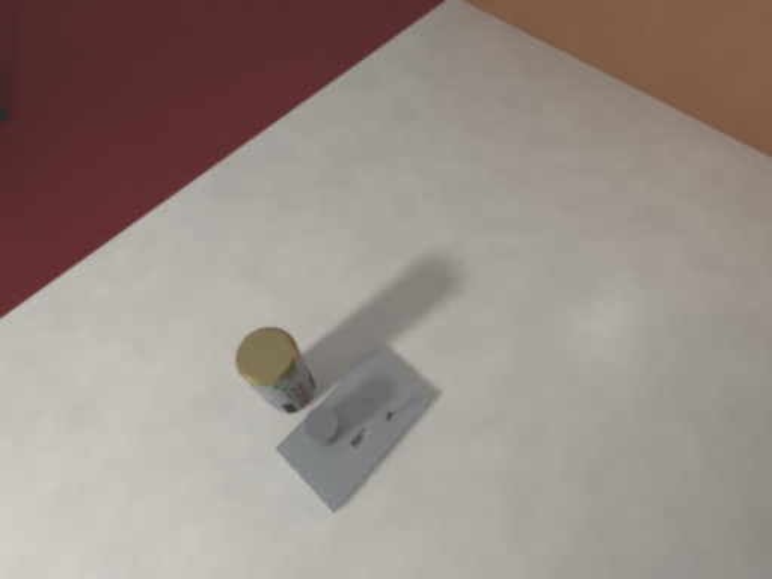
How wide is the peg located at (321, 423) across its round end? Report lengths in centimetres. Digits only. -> 3.2
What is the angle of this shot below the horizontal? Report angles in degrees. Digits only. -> 64
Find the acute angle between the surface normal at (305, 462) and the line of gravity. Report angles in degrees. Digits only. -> 0
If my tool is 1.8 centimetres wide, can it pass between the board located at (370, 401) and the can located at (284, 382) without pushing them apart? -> no
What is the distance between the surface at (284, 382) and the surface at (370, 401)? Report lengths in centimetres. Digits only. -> 13.6
